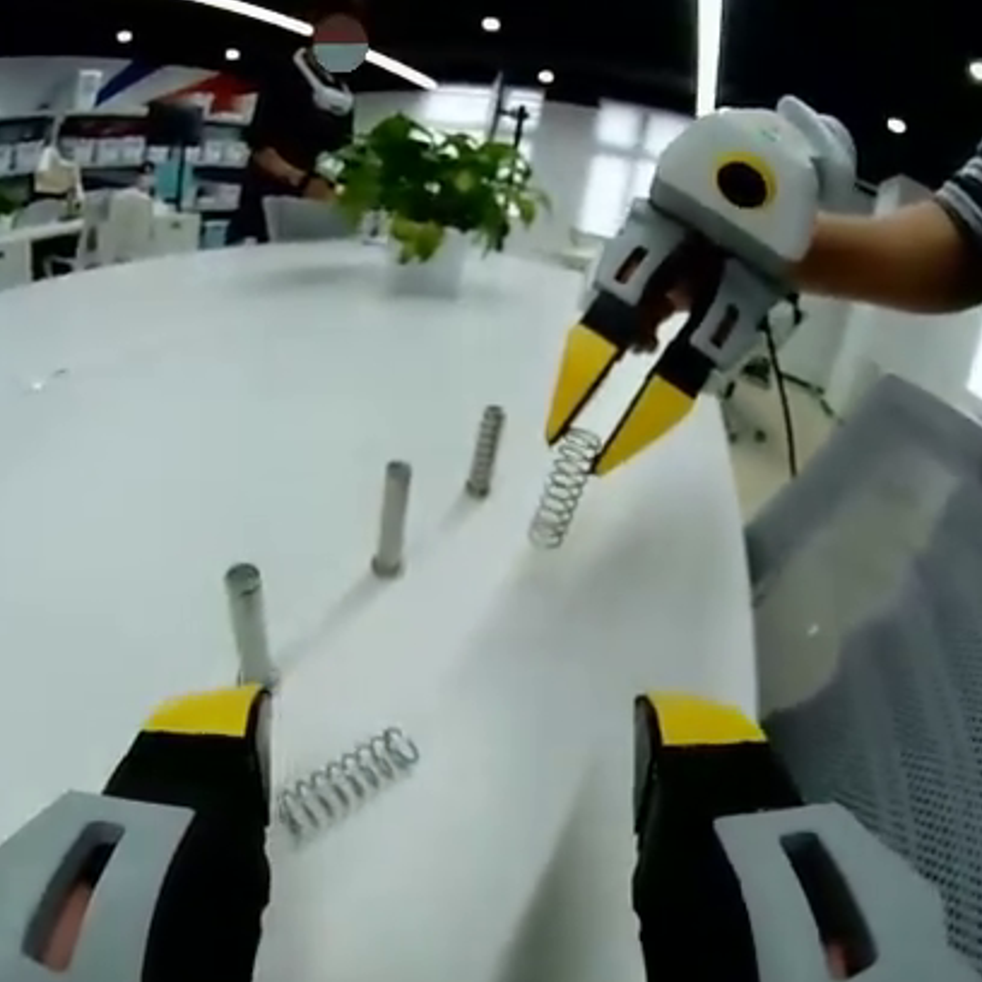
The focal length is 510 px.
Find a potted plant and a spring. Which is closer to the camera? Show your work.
Potted plant: pixel (453, 193), depth ≈ 78.1 cm
Spring: pixel (576, 451), depth ≈ 19.6 cm
Depths: 19.6 < 78.1
Closer to the camera: spring
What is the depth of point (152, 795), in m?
0.060
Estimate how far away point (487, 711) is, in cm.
18.1
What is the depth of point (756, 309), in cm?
19.8
